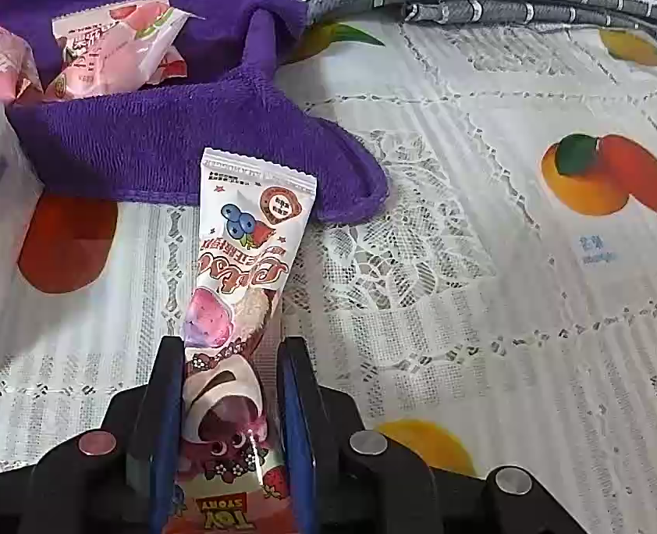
Find the fruit-print tablecloth. Give the pixel, then the depth in inches.
Answer:
(575, 323), 5.5 inches
Find the distance between pixel (103, 211) and the camera.
Answer:
6.3 inches.
